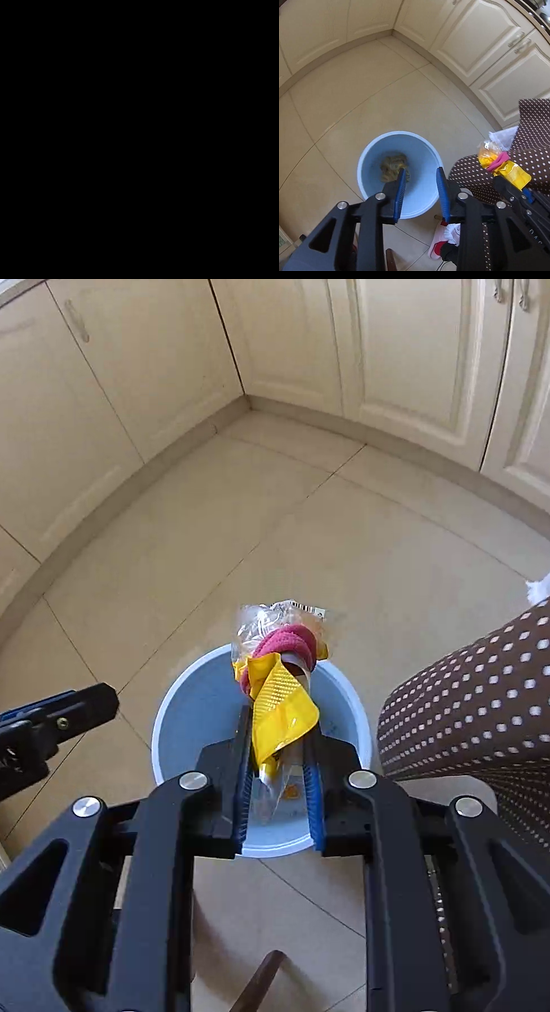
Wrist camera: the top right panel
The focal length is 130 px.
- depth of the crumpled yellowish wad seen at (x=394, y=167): 19.1 inches
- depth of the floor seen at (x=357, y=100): 24.0 inches
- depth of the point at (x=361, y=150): 21.5 inches
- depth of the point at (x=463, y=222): 2.3 inches
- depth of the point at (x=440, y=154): 26.4 inches
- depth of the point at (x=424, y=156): 16.8 inches
